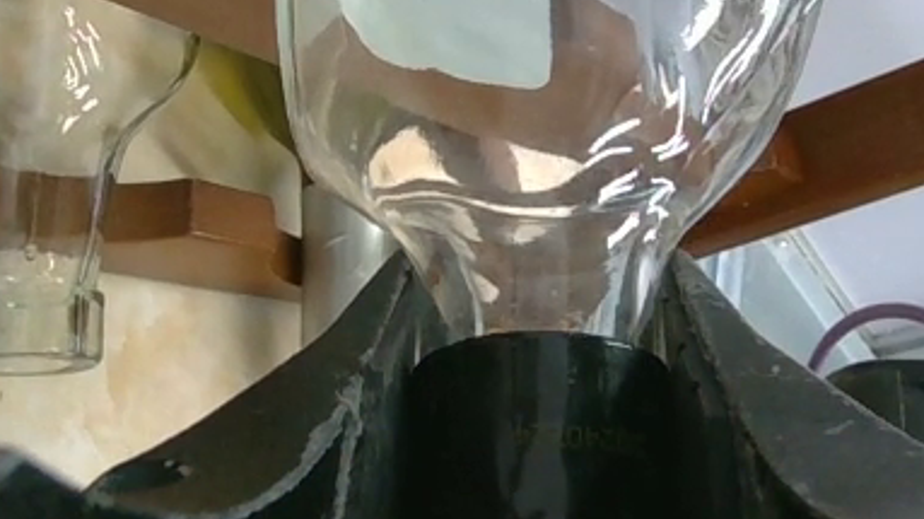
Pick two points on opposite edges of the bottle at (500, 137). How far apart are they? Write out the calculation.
True size ~ 5.6 cm
Opposite edges: (297, 137), (768, 137)
Apparent size = 768 - 297 = 471 px
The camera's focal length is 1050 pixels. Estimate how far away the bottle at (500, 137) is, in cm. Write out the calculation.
Distance from the camera = focal length * true size / apparent size = 1050 * 5.6 / 471 = 12.5 cm
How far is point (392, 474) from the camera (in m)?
0.10
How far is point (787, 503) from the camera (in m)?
0.07
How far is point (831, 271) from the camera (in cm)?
74.7
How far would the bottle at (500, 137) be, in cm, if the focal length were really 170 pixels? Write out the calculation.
Distance from the camera = focal length * true size / apparent size = 170 * 5.6 / 471 = 2.0 cm
